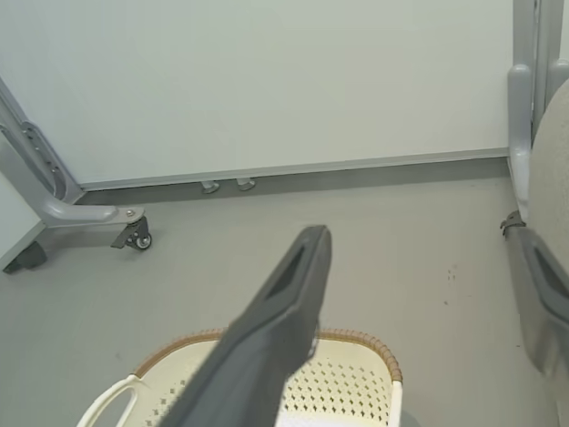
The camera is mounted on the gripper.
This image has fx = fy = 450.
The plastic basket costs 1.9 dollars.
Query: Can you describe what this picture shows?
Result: Dark gripper fingers hover above a cream basket with a brown rim, with a grey floor and a large white panel on a wheeled frame behind it.
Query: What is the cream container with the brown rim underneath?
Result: A dark gripper finger
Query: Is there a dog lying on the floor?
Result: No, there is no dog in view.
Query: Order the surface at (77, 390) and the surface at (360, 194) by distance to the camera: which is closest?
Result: the surface at (77, 390)
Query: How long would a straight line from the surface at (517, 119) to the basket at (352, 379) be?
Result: 0.574 metres
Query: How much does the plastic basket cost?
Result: 1.9 dollars
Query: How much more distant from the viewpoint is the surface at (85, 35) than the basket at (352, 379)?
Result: 0.452 metres
